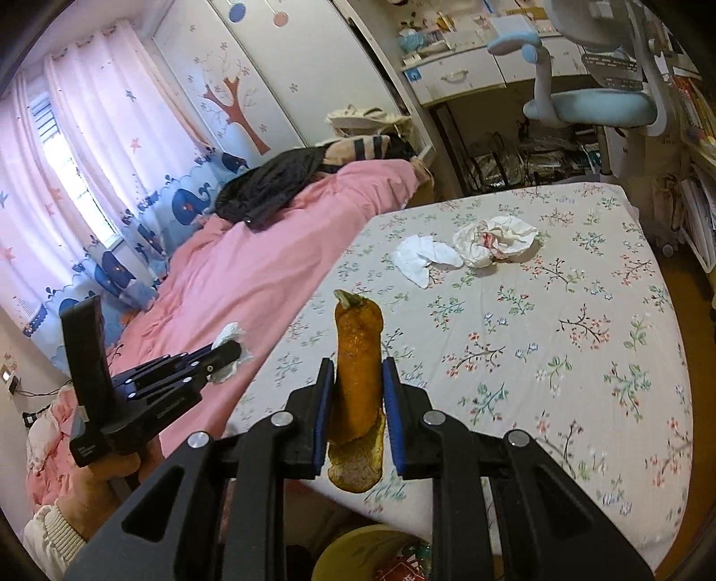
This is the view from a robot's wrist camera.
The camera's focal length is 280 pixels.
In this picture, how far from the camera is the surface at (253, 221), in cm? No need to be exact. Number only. 77
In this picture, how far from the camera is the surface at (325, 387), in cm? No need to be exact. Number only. 10
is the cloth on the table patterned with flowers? Yes, it has a floral pattern.
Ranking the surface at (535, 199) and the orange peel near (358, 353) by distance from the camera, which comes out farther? surface at (535, 199)
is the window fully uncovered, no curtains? No, there are curtains hanging over it.
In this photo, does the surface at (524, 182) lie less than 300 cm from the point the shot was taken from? yes
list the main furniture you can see Bed, table, desk, office chair, wardrobe, shelves
